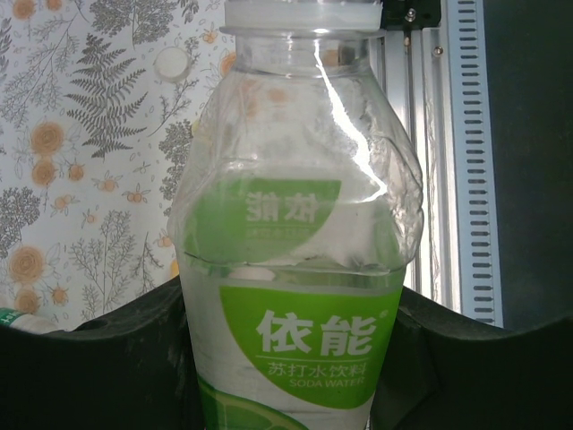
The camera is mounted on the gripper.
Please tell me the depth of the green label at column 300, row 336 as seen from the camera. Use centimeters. 7.5
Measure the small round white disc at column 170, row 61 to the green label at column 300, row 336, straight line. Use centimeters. 41.9
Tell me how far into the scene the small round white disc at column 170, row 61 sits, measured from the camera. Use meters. 0.412
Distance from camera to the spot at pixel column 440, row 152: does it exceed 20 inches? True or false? False
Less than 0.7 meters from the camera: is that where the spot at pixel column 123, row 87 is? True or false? True
